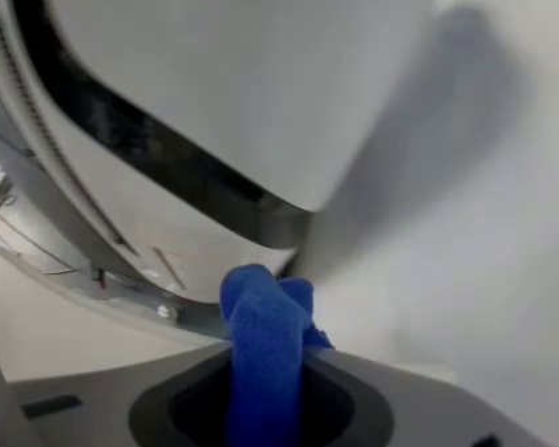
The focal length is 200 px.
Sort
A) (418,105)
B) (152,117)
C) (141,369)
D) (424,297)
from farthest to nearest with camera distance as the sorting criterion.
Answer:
(418,105) > (424,297) > (152,117) > (141,369)

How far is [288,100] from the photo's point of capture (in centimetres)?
13.8

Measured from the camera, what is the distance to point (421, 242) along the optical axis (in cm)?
24.3

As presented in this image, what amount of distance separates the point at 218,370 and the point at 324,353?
4.9 cm

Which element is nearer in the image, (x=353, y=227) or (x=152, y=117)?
(x=152, y=117)

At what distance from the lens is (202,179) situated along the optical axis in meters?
0.176

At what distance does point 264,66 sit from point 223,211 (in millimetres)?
141

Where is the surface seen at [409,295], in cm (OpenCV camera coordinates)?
(18.0, 9.4, 24.1)

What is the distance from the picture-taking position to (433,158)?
0.247m

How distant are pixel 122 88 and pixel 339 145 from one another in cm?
18.5

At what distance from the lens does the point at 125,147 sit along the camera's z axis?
13.6 cm

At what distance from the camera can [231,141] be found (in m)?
0.155

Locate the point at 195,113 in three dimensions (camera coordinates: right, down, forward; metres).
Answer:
(-0.059, -0.081, 0.130)

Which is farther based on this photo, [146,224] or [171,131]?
[146,224]

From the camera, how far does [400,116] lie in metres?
0.334

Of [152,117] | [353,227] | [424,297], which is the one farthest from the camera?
[353,227]

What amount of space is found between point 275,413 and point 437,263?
247 millimetres

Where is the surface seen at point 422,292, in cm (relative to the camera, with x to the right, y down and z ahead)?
(18.5, 8.4, 22.0)

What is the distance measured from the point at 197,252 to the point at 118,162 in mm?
162

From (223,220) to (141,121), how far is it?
5.08 inches

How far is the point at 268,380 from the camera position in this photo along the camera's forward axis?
6.9 cm

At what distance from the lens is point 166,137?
0.454ft

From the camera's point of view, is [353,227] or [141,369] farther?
[353,227]
